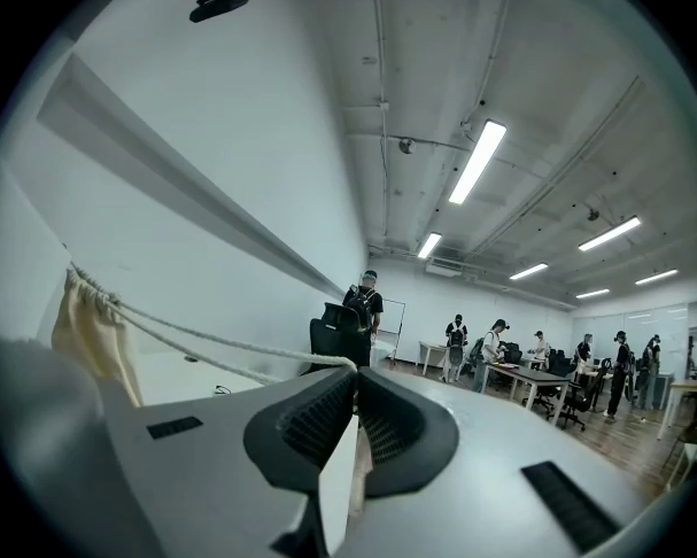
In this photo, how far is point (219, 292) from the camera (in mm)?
901

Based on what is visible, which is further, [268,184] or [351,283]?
[351,283]

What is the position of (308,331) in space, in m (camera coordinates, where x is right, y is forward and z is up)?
(-0.575, 2.372, -0.744)

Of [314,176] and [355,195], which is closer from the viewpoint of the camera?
[314,176]

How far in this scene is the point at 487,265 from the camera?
421.4 centimetres

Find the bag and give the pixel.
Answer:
[91, 328]

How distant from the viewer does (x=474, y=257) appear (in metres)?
4.300

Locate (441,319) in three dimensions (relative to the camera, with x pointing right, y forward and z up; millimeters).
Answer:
(2795, 4715, -1229)

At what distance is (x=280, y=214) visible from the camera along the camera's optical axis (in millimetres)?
1064

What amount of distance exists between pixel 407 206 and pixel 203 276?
3.304 meters

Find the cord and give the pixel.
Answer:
(214, 339)

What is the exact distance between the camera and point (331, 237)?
6.691 ft

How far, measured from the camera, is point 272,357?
157.9 cm

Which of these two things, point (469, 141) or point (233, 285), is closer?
point (233, 285)

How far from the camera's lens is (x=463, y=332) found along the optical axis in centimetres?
350.9

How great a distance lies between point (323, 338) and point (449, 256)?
14.560 feet

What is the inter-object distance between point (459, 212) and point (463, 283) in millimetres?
2753

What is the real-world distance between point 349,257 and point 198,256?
2.578m

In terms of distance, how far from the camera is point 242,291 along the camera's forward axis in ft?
3.569
